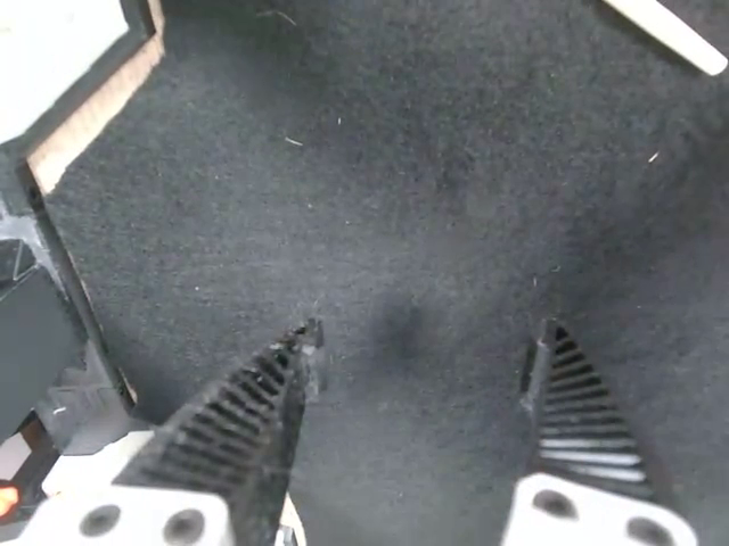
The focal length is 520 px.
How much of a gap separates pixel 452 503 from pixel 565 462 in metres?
0.153

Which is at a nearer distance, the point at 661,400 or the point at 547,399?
the point at 547,399

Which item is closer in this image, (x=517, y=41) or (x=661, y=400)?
(x=517, y=41)

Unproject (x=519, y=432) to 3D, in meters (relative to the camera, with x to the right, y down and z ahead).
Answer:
(0.061, 0.064, 0.198)

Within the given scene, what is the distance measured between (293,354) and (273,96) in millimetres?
71

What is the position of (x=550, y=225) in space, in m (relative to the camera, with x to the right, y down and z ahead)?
(0.058, -0.012, 0.156)

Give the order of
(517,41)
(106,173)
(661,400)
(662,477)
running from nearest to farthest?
(662,477) < (517,41) < (106,173) < (661,400)

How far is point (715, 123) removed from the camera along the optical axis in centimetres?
14.0

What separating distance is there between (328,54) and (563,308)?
0.108 m

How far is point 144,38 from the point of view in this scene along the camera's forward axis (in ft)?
0.442

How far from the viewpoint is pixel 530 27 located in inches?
5.16

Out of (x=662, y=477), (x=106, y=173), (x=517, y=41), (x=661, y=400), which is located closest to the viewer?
(x=662, y=477)

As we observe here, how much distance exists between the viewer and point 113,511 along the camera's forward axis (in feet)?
0.249

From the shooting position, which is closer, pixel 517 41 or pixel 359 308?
pixel 517 41

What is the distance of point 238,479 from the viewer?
0.085m

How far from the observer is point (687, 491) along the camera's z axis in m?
0.211

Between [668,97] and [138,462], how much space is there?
15.0 cm

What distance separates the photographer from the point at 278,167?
0.152 m

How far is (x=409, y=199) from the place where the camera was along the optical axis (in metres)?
0.155

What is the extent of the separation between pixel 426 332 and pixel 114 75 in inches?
4.83

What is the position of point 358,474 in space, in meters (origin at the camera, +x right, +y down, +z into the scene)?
(0.000, 0.086, 0.214)

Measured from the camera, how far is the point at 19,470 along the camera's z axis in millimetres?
198

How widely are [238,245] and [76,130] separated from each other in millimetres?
56
